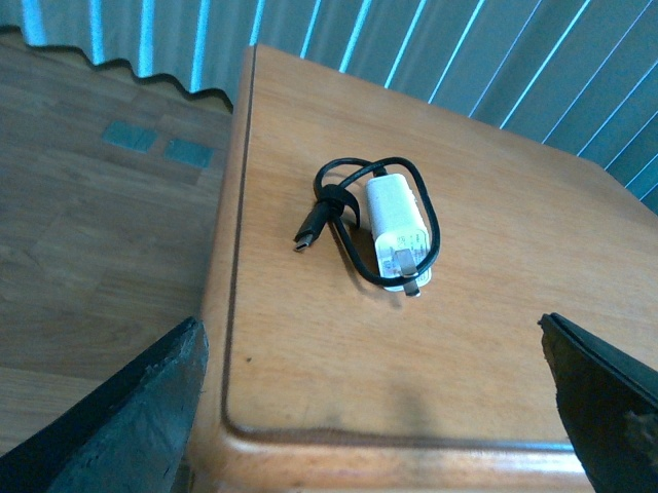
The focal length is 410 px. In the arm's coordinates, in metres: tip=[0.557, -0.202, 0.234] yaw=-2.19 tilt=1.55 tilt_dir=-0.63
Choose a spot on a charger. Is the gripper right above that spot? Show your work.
Charger: at (396, 231)
Going straight down, the gripper lands at: (301, 447)
Offset right in the image ≈ 0.025 m
Offset up in the image ≈ 0.085 m
Image right, in the arm's axes = (cos(yaw), sin(yaw)) = (cos(-2.19), sin(-2.19)) = (-0.580, -0.814)
Image up, in the arm's axes = (-sin(yaw), cos(yaw)) = (0.814, -0.580)
Move = offset right · image right + offset up · image up = 0.025 · (-0.580, -0.814) + 0.085 · (0.814, -0.580) = (0.055, -0.070) m
Goal = tip + move = (0.557, -0.202) + (0.055, -0.070) = (0.612, -0.272) m
Distance to move = √(0.055² + (-0.070)²) = 0.089 m
Lined up (within 0.02 m)? 0.089 ≥ 0.02, so no
